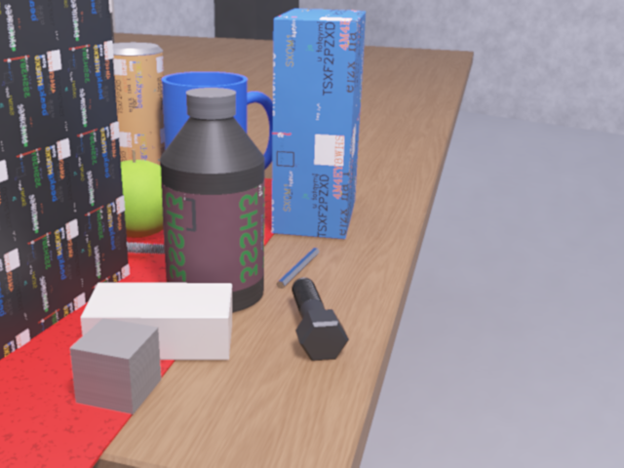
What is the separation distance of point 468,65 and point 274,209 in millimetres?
1012

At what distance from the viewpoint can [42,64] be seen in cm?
37.8

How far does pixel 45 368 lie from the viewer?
0.381 metres

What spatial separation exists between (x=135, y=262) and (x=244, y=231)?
0.400 feet

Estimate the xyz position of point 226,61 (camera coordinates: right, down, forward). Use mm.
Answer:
(-174, -352, 1431)

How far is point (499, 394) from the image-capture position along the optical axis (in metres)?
1.435

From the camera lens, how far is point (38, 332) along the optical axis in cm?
41.1

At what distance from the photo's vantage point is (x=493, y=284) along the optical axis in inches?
75.16

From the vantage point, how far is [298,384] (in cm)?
37.8

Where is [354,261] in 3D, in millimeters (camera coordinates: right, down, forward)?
(32, 21, 530)

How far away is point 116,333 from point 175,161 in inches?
4.46

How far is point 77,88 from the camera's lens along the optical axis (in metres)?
0.408

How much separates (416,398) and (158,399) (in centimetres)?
111.5

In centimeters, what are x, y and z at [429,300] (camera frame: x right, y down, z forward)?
(29.9, 17.0, 180.6)

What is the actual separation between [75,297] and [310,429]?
185 millimetres

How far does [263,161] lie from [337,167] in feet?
0.393

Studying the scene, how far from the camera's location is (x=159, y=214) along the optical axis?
1.746ft

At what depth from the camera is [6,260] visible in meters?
0.377
